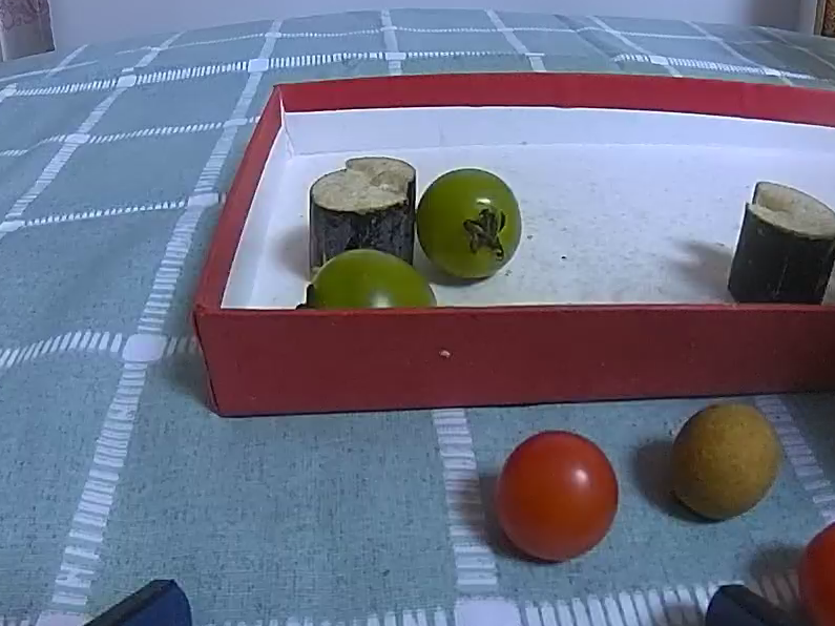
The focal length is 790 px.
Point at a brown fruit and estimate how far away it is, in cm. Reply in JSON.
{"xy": [724, 461], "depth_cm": 16.5}
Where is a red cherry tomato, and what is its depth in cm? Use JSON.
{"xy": [555, 499], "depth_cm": 15.5}
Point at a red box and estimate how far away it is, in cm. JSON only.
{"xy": [589, 129], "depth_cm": 34.2}
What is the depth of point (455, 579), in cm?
16.3
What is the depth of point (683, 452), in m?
0.172
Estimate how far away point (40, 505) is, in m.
0.174
